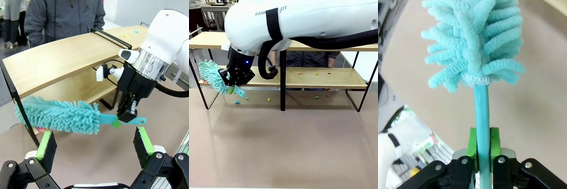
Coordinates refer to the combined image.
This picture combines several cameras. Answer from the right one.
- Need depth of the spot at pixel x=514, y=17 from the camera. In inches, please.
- 3.9 inches.
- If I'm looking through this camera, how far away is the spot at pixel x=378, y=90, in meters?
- 1.815 meters.
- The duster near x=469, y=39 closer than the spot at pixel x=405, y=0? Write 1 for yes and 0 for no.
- 1
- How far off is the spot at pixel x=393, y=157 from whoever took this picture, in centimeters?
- 47.2 centimeters.
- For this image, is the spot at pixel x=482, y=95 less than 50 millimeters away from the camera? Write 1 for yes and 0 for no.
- 0
